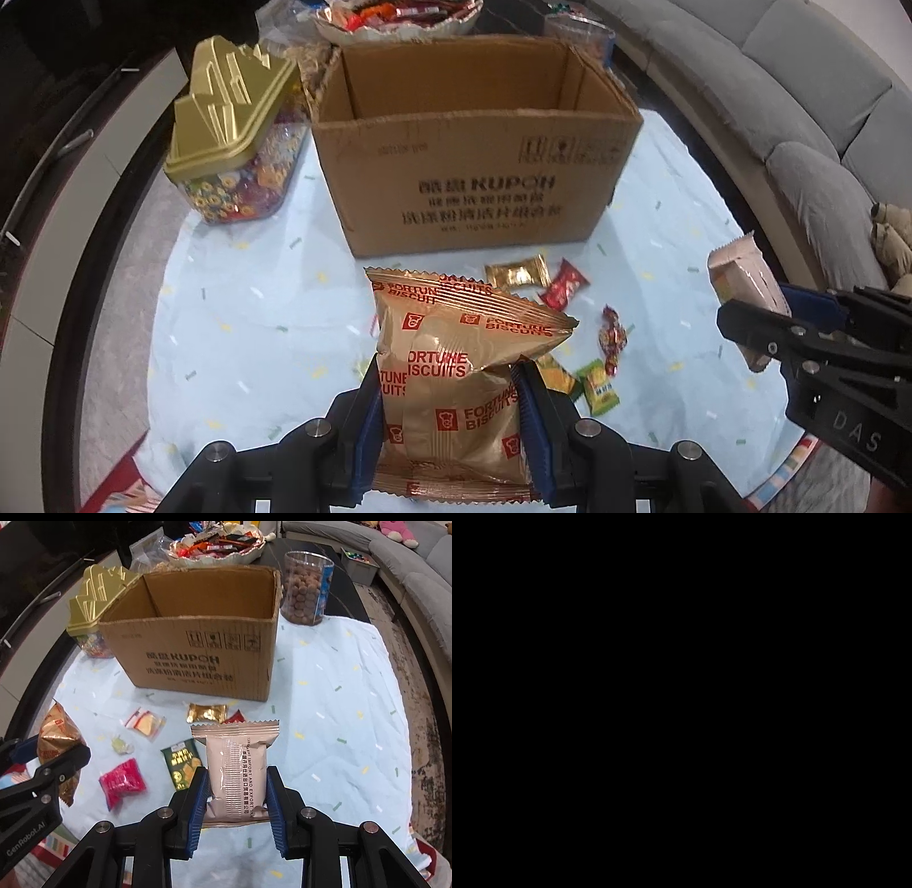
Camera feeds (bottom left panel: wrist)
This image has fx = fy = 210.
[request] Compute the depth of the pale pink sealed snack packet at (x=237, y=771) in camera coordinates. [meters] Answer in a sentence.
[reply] The distance from the camera to the pale pink sealed snack packet at (x=237, y=771) is 0.108 meters.
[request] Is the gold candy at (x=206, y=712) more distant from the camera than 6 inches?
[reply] yes
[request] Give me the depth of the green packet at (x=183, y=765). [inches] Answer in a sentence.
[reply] The estimated depth of the green packet at (x=183, y=765) from the camera is 10.8 inches.
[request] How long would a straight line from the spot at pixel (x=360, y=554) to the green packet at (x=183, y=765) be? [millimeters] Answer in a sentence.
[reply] Between the spot at pixel (x=360, y=554) and the green packet at (x=183, y=765), the distance is 2016 millimeters.
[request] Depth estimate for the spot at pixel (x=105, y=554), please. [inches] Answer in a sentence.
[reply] Seen from the camera, the spot at pixel (x=105, y=554) lies at a depth of 47.5 inches.
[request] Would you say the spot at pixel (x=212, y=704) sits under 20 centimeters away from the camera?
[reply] no
